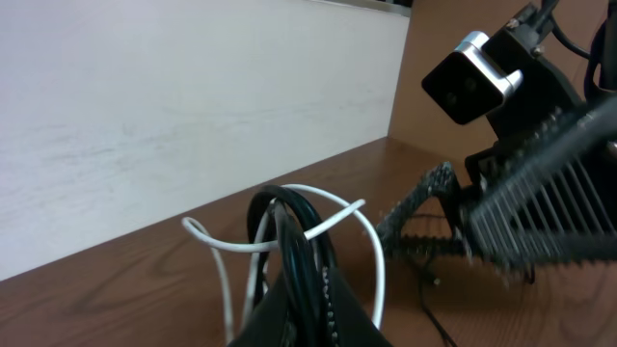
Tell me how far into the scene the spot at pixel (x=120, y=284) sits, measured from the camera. 39.4 centimetres
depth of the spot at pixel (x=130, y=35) 38.9 centimetres
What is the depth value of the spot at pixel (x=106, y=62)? 38.0 centimetres
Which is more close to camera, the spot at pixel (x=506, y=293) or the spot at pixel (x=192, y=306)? the spot at pixel (x=192, y=306)
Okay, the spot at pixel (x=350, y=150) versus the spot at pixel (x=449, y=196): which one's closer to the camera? the spot at pixel (x=449, y=196)
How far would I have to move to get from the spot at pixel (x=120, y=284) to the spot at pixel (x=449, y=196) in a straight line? 40.3 centimetres
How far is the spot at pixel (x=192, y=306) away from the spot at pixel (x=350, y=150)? 61.3 centimetres
